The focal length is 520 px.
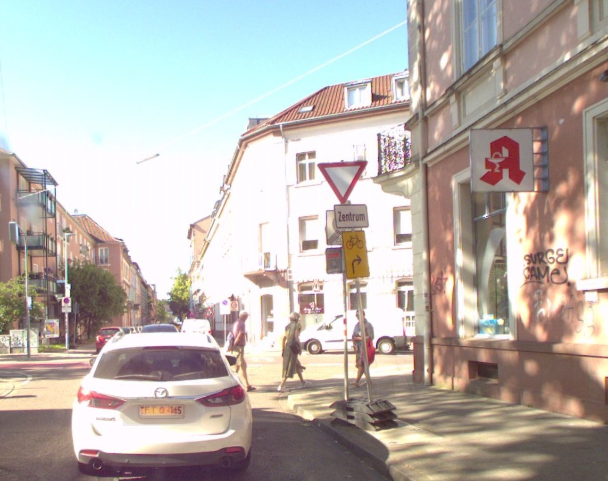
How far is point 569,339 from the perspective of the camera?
291 inches

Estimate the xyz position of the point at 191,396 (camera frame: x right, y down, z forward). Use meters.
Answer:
(-1.00, 1.36, 4.39)

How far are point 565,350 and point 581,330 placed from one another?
29cm

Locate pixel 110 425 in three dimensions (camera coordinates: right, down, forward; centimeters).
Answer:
(-171, 161, 418)

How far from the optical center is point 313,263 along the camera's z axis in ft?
95.5

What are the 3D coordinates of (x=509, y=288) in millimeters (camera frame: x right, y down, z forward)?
(2844, 757, 8524)

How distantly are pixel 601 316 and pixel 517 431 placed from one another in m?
1.67

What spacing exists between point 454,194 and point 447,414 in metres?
4.17

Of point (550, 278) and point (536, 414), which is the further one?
point (550, 278)

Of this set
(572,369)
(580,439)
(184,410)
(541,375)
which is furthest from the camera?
(541,375)

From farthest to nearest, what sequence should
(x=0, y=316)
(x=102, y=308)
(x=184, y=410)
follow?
(x=102, y=308), (x=0, y=316), (x=184, y=410)

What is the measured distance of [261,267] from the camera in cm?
3037

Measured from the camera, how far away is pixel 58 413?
26.3 ft

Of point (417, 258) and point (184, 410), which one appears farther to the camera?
point (417, 258)

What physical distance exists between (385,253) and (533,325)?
20.7 metres

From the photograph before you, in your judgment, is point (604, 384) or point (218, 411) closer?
point (218, 411)

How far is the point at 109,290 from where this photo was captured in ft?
131

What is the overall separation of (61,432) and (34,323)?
27.3 meters

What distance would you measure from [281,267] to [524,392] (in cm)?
2175

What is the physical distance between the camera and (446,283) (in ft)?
33.6

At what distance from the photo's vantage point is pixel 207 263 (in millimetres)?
66598

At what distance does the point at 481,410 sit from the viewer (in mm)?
7570

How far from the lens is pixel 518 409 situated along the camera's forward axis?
7536 mm
